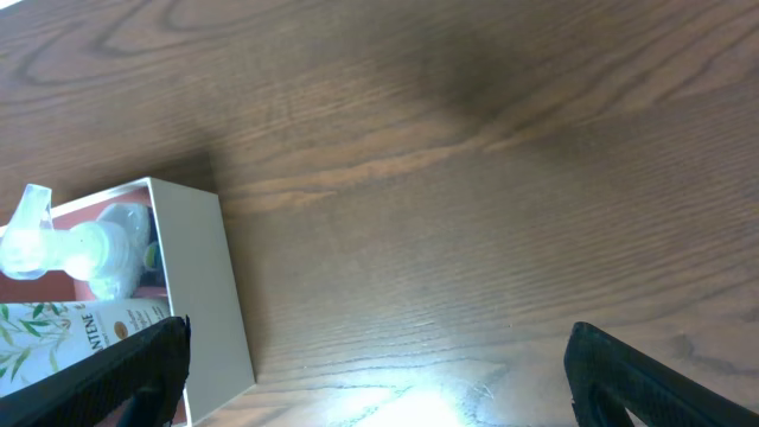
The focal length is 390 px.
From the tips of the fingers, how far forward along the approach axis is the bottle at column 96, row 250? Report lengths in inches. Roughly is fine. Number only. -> 6
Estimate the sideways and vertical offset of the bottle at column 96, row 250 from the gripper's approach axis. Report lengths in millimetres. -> left 191, down 61
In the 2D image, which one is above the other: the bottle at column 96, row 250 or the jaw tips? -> the bottle at column 96, row 250
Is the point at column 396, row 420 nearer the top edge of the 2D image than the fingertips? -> no
